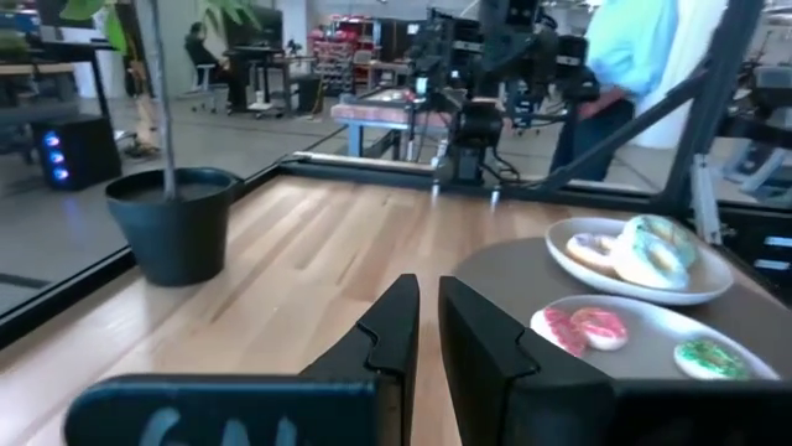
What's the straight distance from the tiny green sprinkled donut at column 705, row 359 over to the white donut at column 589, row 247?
7.3 inches
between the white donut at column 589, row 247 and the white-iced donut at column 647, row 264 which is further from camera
the white donut
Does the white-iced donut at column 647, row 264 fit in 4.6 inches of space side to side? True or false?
true
